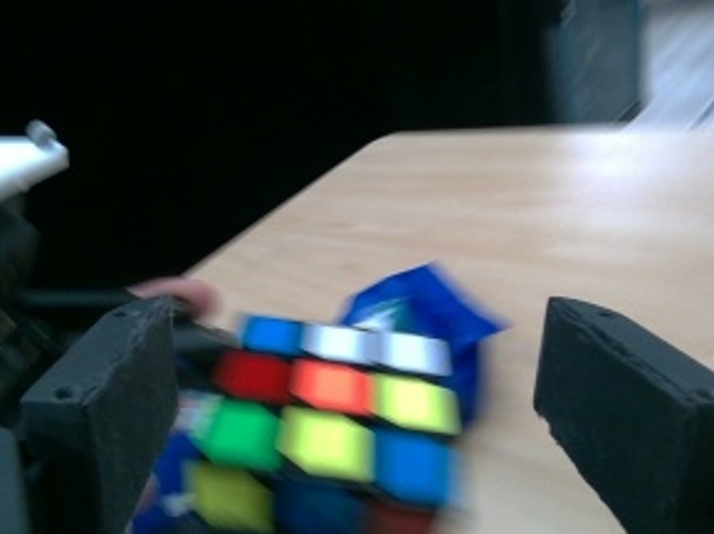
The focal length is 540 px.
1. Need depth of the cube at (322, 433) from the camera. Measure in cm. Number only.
11.7
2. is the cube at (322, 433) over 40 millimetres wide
No
